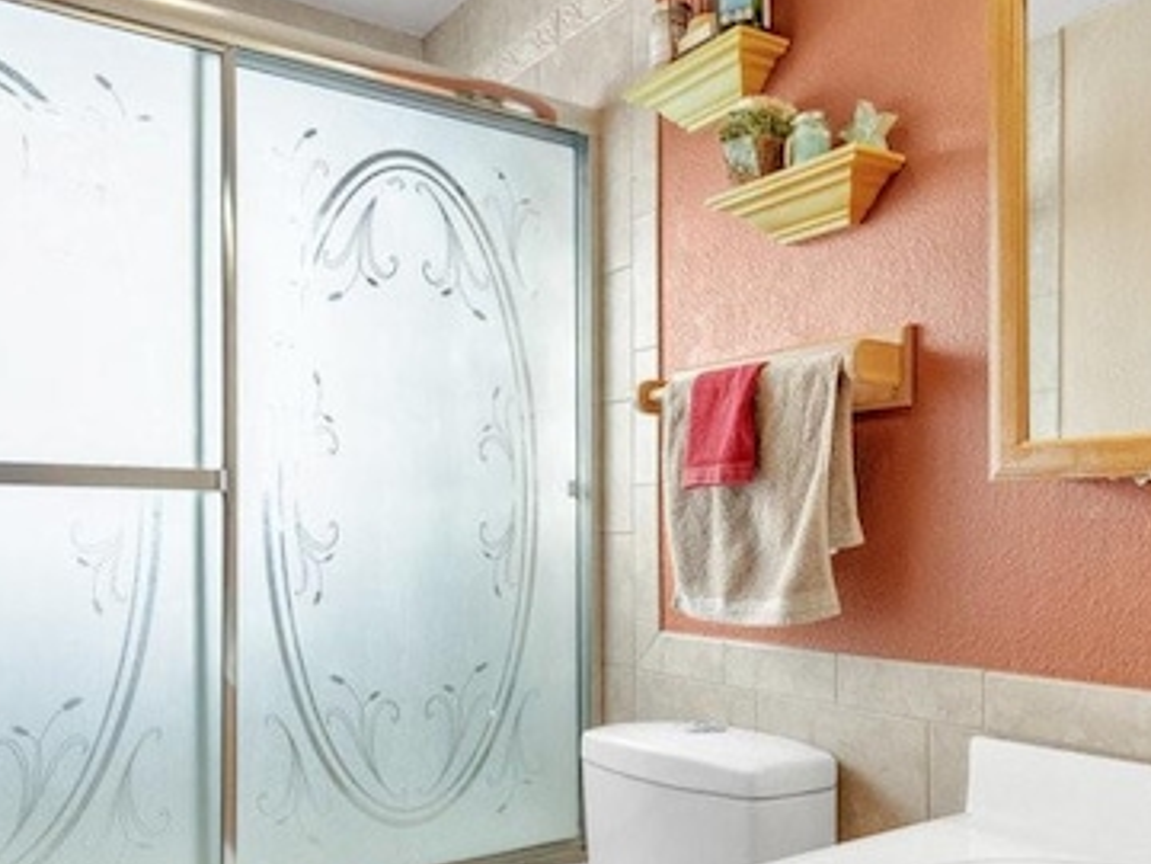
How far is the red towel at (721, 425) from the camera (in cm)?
167.8
